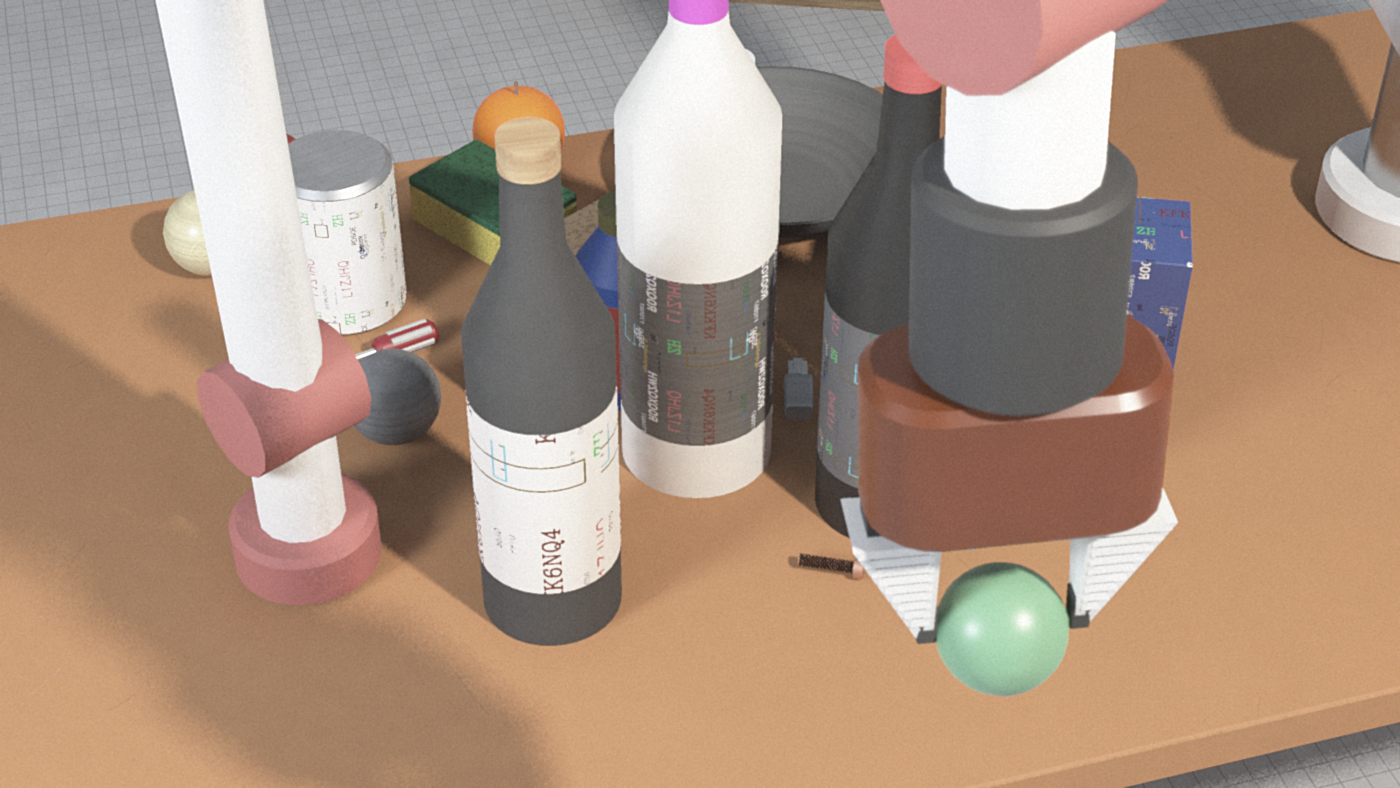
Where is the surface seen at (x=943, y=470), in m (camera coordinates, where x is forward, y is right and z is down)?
(0.689, 0.076, 0.024)

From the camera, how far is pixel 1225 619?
119.9 cm

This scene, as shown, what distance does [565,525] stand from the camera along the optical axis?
1127 mm

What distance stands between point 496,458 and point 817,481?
226 millimetres

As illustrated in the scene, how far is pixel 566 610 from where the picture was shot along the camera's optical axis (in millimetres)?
1166

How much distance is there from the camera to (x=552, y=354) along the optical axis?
3.475 feet

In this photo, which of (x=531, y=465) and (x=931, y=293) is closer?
(x=931, y=293)

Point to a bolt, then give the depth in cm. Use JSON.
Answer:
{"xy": [832, 564], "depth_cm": 121.9}

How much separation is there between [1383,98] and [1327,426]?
24.3cm

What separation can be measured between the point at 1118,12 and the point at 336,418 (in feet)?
2.063

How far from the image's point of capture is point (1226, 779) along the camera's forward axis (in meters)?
1.894

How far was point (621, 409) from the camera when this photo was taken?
1.282 m

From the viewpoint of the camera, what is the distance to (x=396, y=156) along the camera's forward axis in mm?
2611

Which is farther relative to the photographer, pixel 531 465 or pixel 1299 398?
pixel 1299 398

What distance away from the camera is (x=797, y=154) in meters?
1.532

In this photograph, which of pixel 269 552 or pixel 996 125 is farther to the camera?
pixel 269 552

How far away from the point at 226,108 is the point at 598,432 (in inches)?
9.46

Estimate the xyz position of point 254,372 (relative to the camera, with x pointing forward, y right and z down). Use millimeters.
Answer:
(1117, -226, -11)

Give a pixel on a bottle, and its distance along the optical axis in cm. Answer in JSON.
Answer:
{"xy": [542, 412], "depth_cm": 107.5}
